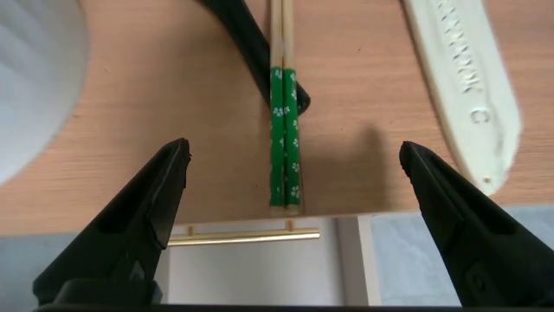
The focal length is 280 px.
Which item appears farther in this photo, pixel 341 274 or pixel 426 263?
pixel 426 263

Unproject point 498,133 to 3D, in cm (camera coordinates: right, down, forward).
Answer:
(12.8, -1.2, 16.4)

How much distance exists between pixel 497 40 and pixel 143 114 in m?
0.239

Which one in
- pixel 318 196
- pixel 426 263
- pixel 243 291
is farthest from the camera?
pixel 426 263

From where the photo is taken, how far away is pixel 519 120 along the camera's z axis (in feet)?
0.555

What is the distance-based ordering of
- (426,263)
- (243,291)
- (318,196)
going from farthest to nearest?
(426,263) → (243,291) → (318,196)

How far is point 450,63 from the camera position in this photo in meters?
0.175

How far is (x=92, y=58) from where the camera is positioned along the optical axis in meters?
0.174

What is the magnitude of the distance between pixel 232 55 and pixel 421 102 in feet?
0.399

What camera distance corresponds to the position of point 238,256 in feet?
1.708

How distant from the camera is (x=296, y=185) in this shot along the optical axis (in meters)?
0.141

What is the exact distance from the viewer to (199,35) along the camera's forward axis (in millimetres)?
185

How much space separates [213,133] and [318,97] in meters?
0.067

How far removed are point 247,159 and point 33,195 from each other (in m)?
0.113

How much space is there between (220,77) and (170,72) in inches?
1.20

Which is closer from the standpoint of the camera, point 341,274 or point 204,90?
point 204,90

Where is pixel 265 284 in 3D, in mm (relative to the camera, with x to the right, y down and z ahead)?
(-20, 234, 511)

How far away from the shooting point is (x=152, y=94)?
16.9 cm

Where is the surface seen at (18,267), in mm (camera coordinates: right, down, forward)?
(-762, 334, 839)

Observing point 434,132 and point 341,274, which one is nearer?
point 434,132

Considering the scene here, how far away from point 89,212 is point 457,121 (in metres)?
0.209

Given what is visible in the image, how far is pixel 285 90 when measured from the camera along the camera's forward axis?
6.18 inches

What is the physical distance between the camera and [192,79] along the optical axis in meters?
0.174
